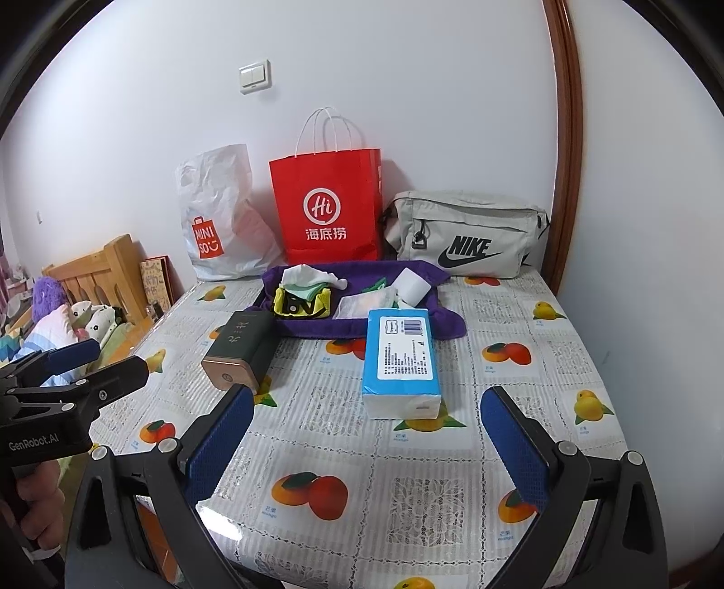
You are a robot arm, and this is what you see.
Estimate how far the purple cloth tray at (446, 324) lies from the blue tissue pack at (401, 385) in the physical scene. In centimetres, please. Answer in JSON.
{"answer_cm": 16.8}
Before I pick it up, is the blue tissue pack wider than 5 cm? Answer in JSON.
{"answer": true}
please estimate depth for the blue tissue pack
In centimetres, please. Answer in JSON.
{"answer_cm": 30.1}
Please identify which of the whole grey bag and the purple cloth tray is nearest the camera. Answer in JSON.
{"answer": "purple cloth tray"}
